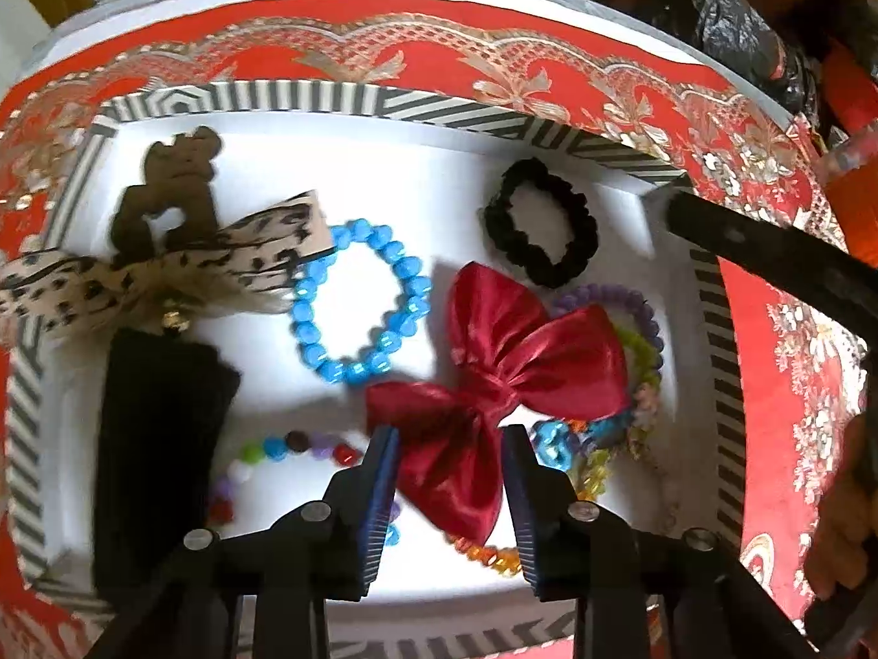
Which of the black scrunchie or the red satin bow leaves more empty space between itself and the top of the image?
the red satin bow
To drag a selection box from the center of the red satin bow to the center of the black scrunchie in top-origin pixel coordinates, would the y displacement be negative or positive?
negative
